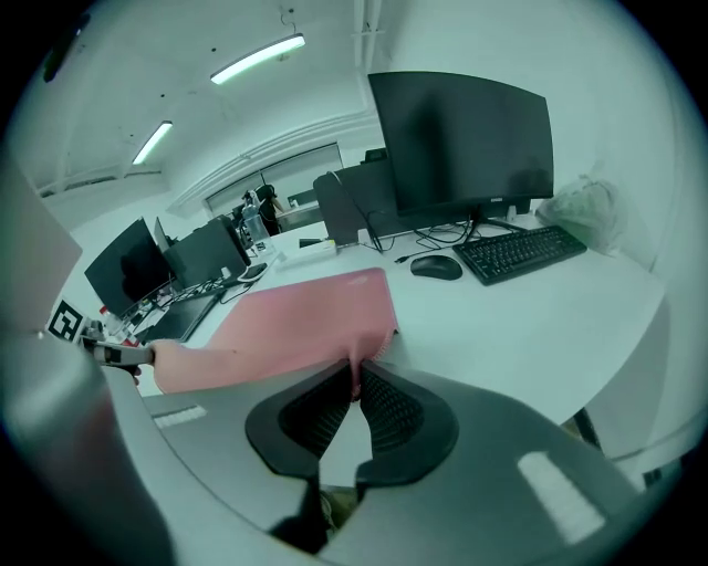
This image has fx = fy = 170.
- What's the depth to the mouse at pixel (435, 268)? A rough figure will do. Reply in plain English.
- About 322 mm.
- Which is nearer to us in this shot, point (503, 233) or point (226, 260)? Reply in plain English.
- It's point (503, 233).
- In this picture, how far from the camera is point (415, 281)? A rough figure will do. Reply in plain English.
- Around 337 mm.
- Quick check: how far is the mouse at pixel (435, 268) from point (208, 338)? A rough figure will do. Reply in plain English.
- Around 569 mm, point to point.
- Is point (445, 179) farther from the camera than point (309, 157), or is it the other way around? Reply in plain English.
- Point (309, 157) is more distant.
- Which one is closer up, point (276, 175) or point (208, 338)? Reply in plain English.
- Point (208, 338) is closer.
